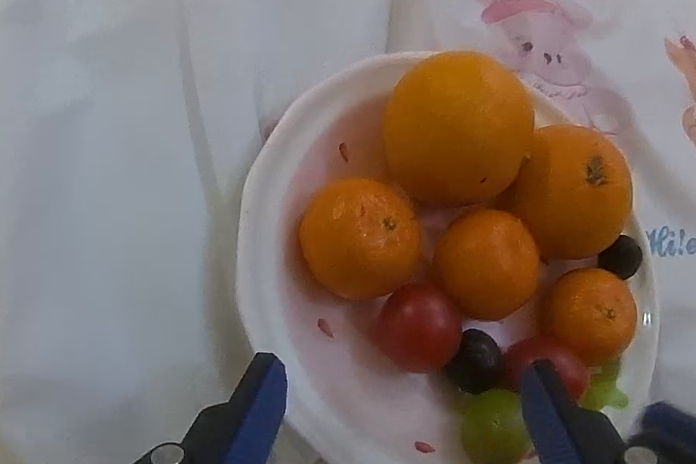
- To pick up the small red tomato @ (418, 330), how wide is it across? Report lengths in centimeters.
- It's about 3.2 centimeters across.
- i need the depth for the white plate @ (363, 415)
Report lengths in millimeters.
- Roughly 159 millimeters from the viewpoint.
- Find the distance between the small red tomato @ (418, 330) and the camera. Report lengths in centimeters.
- About 16.2 centimeters.
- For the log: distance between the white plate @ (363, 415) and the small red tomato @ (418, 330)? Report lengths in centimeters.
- Straight line: 3.7 centimeters.
